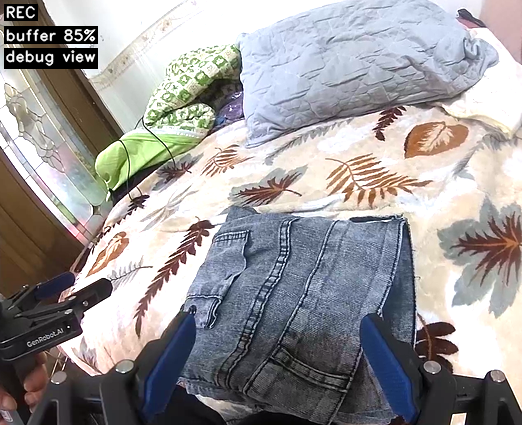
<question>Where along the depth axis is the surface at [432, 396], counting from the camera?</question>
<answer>1.9 inches</answer>
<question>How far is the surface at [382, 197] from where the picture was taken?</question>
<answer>11.8 inches</answer>
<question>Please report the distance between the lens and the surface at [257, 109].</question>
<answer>22.9 inches</answer>
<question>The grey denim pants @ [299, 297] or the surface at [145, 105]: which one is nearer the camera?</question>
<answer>the grey denim pants @ [299, 297]</answer>
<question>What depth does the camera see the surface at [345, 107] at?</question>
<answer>20.0 inches</answer>
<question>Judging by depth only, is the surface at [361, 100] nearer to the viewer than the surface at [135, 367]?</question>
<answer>no</answer>
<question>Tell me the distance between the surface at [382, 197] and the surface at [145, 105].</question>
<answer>50.5 inches</answer>
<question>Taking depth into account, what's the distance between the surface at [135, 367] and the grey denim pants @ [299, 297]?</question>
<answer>6.3 inches</answer>
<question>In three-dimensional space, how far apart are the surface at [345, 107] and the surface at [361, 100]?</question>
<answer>1.6 inches</answer>
